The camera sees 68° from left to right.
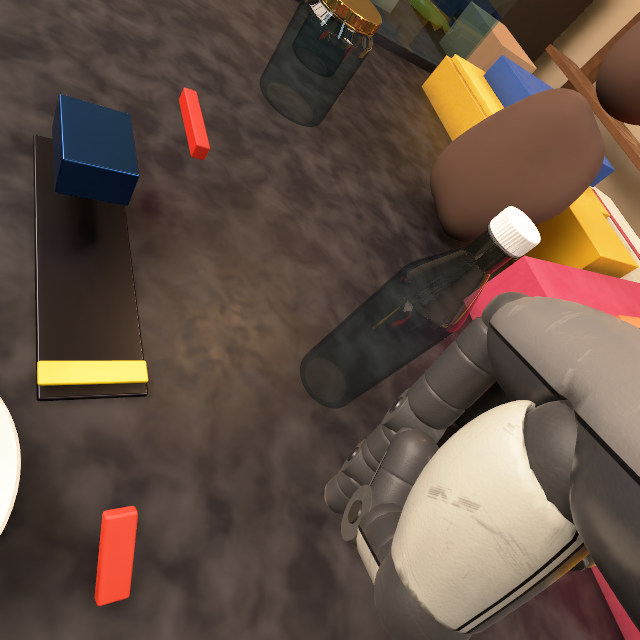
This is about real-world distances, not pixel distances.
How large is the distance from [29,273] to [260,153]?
370 millimetres

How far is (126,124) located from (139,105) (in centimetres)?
17.4

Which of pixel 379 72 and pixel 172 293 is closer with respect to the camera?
pixel 172 293

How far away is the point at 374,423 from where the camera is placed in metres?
0.520

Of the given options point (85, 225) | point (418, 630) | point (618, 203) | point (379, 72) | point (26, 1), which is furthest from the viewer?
point (618, 203)

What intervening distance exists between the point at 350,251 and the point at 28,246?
389 millimetres

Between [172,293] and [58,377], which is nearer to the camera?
[58,377]

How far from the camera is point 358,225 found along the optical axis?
71.0cm

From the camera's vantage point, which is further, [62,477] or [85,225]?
[85,225]

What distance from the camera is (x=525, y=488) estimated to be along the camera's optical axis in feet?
0.224

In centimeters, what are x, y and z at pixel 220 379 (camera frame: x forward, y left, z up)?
(44.3, 9.2, -5.5)

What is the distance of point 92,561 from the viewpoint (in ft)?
1.041

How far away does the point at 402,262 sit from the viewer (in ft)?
2.372

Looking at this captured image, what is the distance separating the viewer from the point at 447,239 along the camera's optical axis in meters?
0.844

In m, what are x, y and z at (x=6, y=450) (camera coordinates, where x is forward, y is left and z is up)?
(0.281, 0.185, -0.077)

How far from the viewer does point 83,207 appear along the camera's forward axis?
17.90 inches

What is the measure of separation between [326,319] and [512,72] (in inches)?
35.56

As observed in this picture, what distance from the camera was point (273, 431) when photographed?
445mm

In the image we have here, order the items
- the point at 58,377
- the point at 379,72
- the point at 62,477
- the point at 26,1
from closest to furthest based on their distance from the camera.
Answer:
the point at 62,477 → the point at 58,377 → the point at 26,1 → the point at 379,72

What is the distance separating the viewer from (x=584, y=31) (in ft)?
8.489

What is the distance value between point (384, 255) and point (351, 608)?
461 mm

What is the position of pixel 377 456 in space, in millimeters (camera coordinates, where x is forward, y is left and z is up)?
(132, -16, -38)

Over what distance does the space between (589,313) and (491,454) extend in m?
0.036
